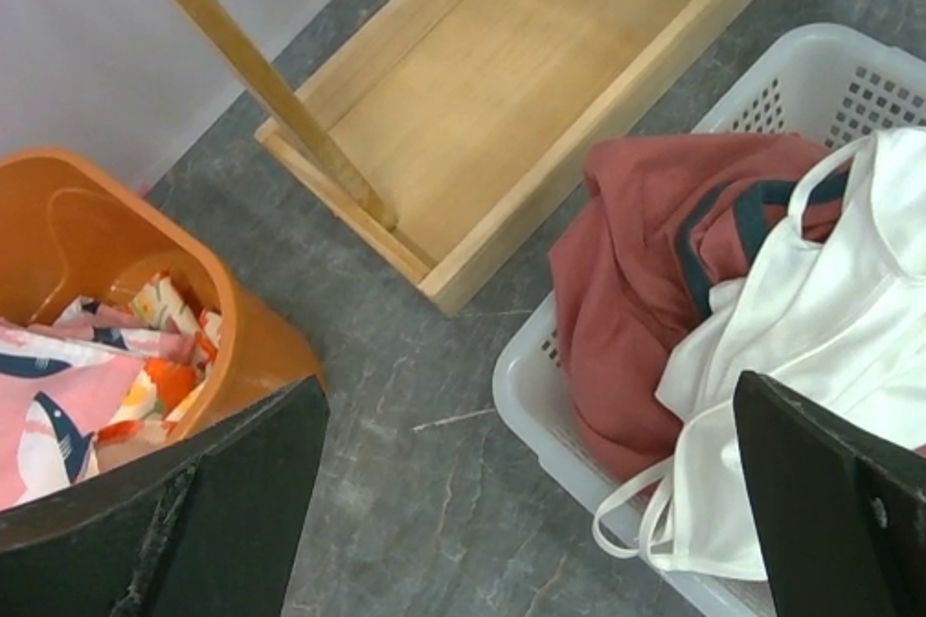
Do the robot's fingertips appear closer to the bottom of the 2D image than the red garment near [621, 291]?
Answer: Yes.
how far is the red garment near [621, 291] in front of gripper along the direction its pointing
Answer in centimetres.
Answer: The red garment near [621, 291]: 20.4 centimetres.
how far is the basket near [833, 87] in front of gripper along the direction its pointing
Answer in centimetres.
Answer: The basket near [833, 87]: 35.3 centimetres.
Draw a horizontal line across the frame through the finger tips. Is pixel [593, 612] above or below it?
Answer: Pixel [593, 612] appears below the finger tips in the frame.
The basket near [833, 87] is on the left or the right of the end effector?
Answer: From what I can see, right.
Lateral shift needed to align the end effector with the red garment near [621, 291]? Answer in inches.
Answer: Looks like 2.1 inches to the right.
